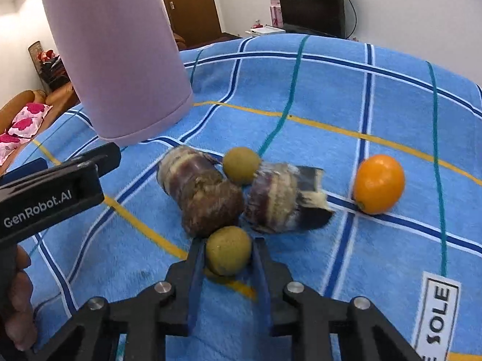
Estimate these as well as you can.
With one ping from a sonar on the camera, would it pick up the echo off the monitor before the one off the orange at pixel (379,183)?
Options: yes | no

no

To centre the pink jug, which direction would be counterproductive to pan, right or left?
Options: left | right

right

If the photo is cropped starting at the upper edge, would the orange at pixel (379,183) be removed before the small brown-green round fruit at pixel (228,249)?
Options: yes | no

yes

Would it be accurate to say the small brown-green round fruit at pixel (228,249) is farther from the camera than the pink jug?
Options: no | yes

no

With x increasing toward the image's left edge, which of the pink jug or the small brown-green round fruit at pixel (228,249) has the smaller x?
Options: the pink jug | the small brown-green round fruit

the small brown-green round fruit

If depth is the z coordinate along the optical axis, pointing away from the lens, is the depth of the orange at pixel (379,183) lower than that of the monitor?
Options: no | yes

yes

